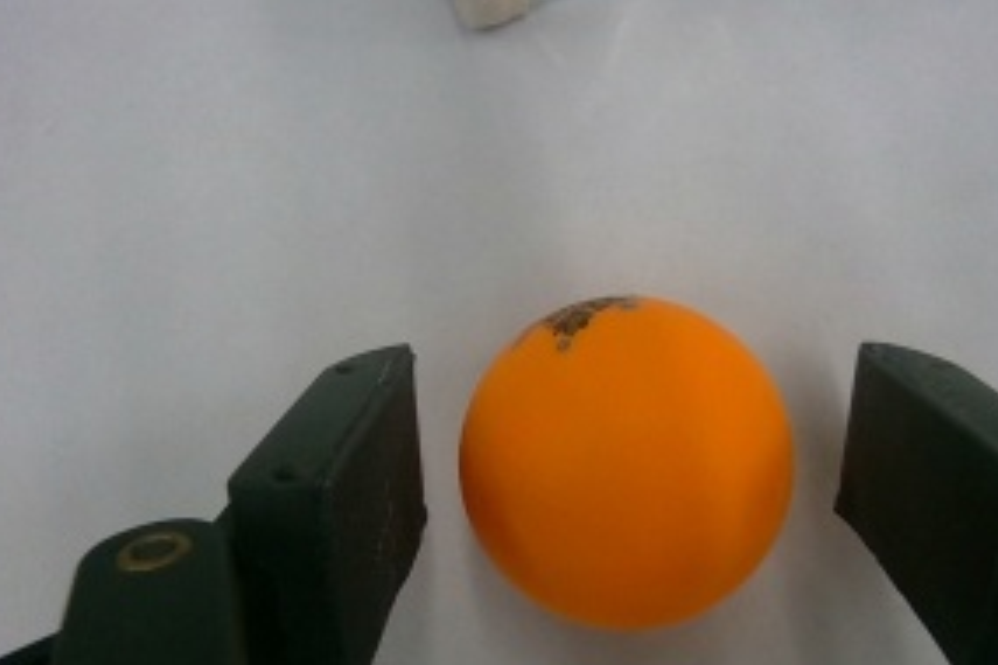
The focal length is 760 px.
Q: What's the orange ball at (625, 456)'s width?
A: about 39 millimetres
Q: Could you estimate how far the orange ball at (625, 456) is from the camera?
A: about 85 millimetres
